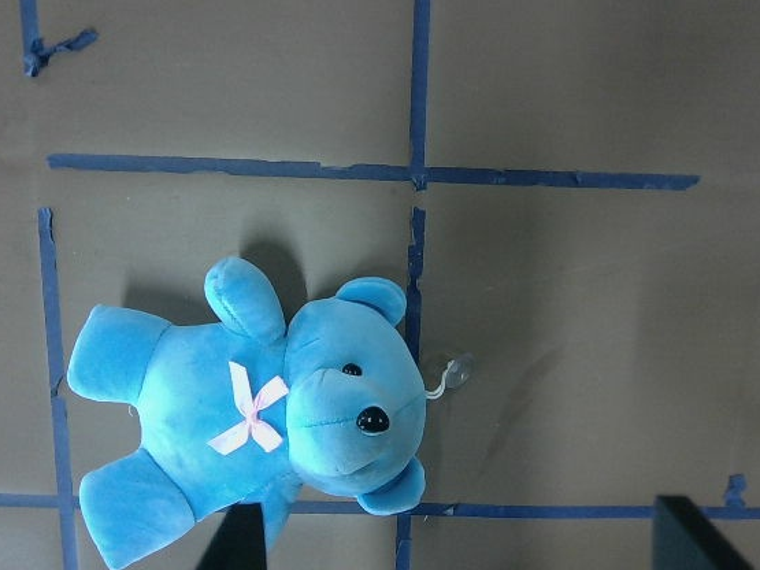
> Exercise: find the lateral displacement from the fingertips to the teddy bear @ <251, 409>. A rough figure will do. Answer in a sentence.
For the fingers to line up with the teddy bear @ <251, 409>, the hand should shift 4 inches left.
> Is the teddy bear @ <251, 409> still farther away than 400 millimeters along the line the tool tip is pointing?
no
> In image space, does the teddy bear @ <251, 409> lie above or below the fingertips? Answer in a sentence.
The teddy bear @ <251, 409> appears above the fingertips in the image.
